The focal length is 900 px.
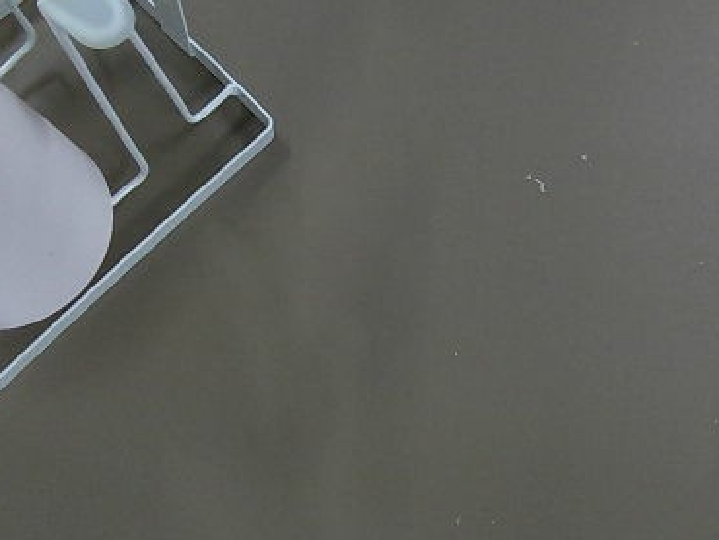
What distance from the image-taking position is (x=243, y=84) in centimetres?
42.9

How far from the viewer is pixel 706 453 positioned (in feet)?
1.336

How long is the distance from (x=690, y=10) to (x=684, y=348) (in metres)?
0.172

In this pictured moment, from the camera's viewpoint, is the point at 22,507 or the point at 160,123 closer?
the point at 22,507

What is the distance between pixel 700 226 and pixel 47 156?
298 mm

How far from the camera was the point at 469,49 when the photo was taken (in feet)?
1.447

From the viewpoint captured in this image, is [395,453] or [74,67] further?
[74,67]

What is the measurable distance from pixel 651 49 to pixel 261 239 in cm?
21.5

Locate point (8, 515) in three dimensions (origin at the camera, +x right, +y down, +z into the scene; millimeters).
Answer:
(-147, 103, 380)

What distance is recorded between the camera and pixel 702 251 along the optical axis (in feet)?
1.404

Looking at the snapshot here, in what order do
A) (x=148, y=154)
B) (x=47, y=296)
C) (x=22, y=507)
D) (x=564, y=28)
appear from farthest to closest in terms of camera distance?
(x=564, y=28) → (x=148, y=154) → (x=22, y=507) → (x=47, y=296)

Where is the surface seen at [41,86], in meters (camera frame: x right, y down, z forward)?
(-0.145, -0.084, 0.421)

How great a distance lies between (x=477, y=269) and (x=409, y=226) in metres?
0.037

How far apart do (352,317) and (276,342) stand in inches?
1.41

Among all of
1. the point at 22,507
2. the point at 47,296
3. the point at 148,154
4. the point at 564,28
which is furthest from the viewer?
the point at 564,28

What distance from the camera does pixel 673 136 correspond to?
17.30 inches

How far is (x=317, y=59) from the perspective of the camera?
43.4 centimetres

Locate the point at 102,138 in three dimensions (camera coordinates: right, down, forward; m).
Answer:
(-0.117, -0.060, 0.418)

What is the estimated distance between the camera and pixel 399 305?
411mm

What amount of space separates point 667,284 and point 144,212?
24.5 cm

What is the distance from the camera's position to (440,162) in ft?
1.403

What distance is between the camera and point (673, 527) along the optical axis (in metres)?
0.399

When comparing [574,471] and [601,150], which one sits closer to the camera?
[574,471]
